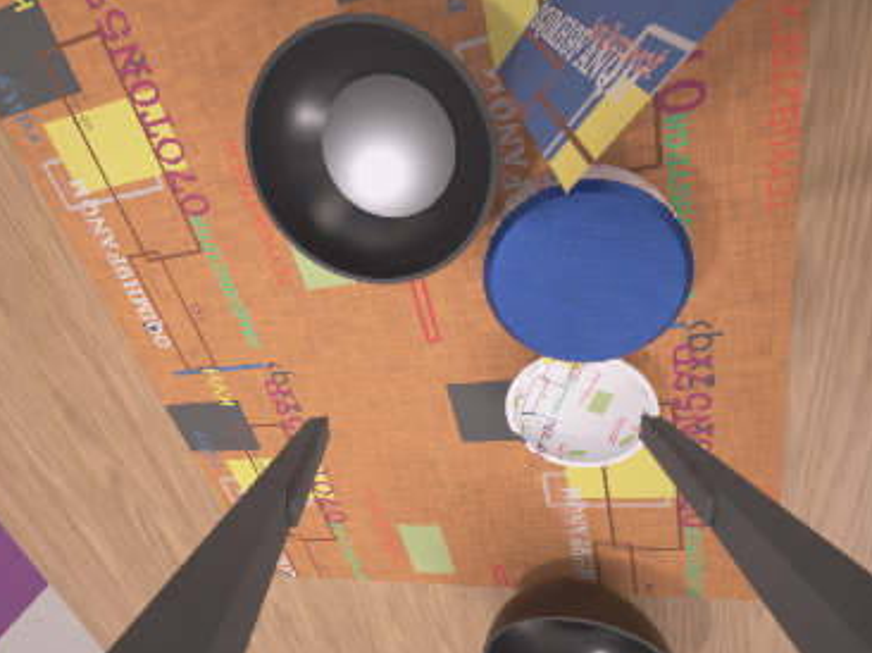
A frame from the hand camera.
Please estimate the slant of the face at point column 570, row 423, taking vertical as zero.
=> 88°
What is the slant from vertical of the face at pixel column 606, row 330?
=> 90°
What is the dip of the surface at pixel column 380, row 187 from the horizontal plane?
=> 0°
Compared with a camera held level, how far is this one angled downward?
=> 57°
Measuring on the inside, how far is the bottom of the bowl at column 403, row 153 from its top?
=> 3 cm
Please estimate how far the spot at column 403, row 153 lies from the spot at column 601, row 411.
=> 17 cm
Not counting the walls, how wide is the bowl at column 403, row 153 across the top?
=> 10 cm
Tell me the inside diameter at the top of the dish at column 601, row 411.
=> 7 cm
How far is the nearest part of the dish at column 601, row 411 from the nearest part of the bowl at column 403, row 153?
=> 8 cm
